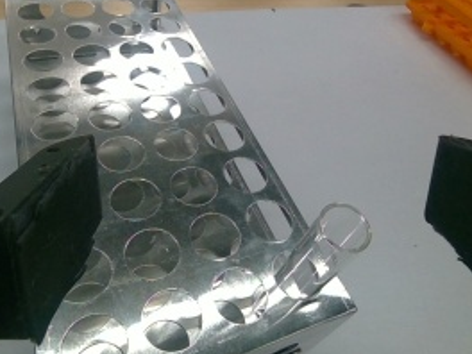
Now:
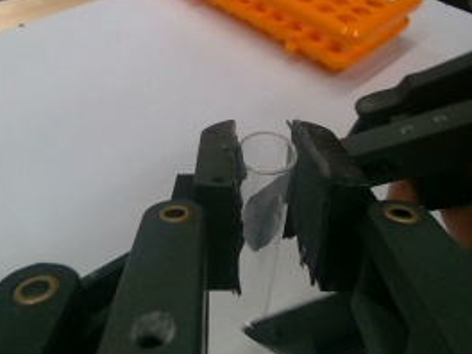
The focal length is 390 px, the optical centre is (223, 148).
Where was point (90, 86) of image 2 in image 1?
[333, 82]
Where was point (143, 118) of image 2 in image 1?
[381, 126]
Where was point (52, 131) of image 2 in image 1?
[303, 110]
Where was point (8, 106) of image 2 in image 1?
[265, 76]
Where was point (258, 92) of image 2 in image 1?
out of view
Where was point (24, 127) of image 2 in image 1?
[280, 98]
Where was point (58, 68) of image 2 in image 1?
[304, 57]
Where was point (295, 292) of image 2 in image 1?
out of view
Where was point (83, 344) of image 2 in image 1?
on the gripper
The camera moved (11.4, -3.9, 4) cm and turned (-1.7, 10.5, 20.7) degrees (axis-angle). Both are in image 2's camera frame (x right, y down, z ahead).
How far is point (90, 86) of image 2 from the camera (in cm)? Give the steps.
Match in image 1: (333, 82)
Lens distortion: small
With the camera's turn undone = (333, 82) rotated by (1.7, -10.5, -20.7) degrees = (229, 51)
Shift in x = 229 - 90 = 139 px
Pixels from centre = 229 - 223 = 6 px
Depth = (focal length · move right - pixels from centre · move ahead) / shift = (390 · 11.4 - 6 · 4) / 139 = (4446 - 24) / 139 = 4422 / 139 = 31.8 cm
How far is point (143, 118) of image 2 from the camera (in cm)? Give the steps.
Match in image 1: (381, 126)
Lens distortion: small
With the camera's turn undone = (381, 126) rotated by (1.7, -10.5, -20.7) degrees = (286, 77)
Shift in x = 286 - 143 = 143 px
Pixels from centre = 286 - 223 = 63 px
Depth = (focal length · move right - pixels from centre · move ahead) / shift = (390 · 11.4 - 63 · 4) / 143 = (4446 - 252) / 143 = 4194 / 143 = 29.3 cm
